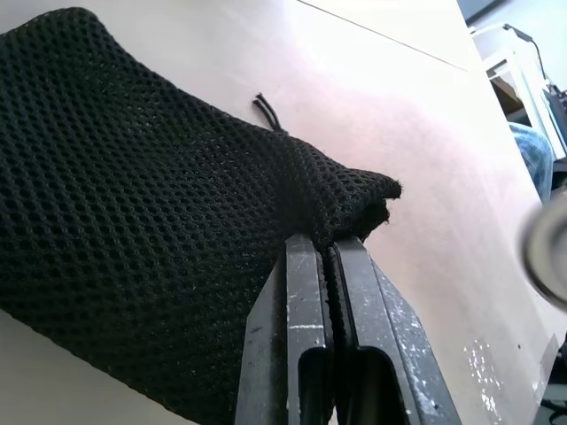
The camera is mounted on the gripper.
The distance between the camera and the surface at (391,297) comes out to 6.6 centimeters.
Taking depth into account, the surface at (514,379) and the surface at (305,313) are 34.0 centimeters apart.
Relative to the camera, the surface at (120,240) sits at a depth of 9.0 centimeters.
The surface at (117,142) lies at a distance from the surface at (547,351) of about 46.2 centimeters.
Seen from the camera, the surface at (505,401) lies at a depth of 28.2 centimeters.
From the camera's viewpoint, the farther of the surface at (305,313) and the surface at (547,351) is the surface at (547,351).
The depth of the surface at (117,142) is 11.0 centimeters.
